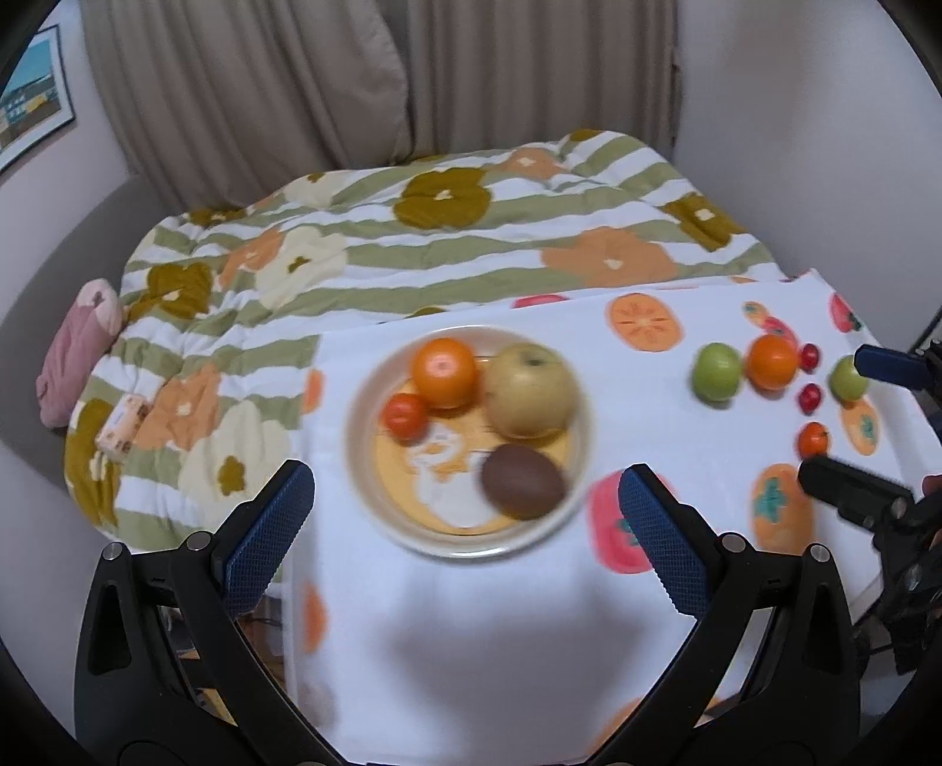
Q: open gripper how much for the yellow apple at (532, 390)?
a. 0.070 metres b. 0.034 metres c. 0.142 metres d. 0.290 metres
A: a. 0.070 metres
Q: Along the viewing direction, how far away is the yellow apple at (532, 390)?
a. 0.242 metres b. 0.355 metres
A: a. 0.242 metres
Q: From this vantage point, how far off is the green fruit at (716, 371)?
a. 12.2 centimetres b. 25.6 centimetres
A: b. 25.6 centimetres
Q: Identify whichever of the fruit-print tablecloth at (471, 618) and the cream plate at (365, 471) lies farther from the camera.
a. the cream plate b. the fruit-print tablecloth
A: a. the cream plate
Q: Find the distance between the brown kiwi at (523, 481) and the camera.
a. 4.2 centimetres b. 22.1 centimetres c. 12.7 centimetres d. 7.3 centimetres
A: b. 22.1 centimetres
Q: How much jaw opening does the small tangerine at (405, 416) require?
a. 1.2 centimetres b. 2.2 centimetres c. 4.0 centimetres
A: c. 4.0 centimetres
